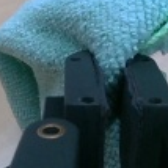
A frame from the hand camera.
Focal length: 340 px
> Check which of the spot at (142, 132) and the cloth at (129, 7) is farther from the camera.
The cloth at (129, 7) lies farther out.
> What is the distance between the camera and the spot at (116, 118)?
About 104mm.
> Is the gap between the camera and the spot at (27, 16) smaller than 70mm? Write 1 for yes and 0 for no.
0
